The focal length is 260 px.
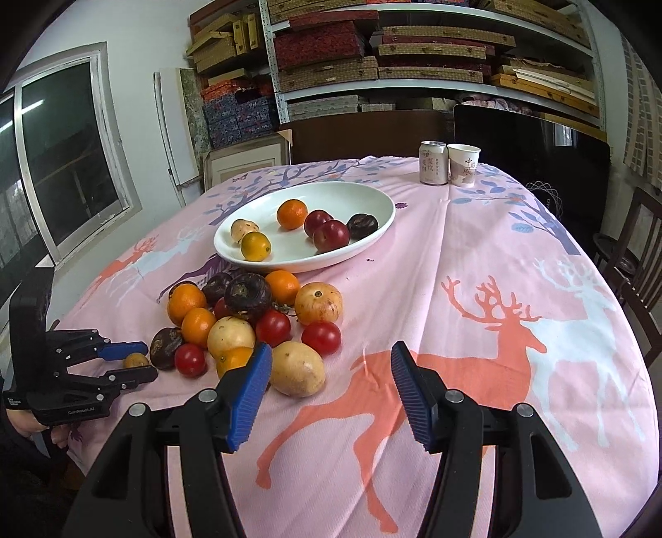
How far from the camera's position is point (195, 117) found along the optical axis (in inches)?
50.42

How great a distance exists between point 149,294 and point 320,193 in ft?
1.087

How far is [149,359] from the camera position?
20.9 centimetres

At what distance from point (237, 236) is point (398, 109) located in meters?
1.272

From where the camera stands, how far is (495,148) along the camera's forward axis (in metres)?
0.887

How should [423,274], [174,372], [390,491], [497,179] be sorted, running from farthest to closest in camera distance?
[497,179] > [423,274] > [174,372] > [390,491]

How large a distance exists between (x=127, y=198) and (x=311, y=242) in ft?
4.760

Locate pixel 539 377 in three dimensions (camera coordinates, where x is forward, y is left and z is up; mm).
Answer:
(135, -156, -72)

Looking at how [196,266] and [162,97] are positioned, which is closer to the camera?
[196,266]

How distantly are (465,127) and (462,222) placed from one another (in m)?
0.940

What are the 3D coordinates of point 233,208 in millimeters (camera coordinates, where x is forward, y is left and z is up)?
(519, 219, 163)

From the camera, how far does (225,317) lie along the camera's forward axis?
0.204 meters

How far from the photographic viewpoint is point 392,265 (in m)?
0.279

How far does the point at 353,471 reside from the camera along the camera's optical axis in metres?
0.118

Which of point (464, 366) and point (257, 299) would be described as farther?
point (257, 299)

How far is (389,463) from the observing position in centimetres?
12.0

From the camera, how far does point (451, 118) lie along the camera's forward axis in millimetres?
958

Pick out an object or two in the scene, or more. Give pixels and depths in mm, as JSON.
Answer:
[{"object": "white plate", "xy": [372, 198], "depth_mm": 379}, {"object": "pale yellow fruit", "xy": [297, 368], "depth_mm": 154}, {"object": "can", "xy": [434, 162], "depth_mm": 453}]
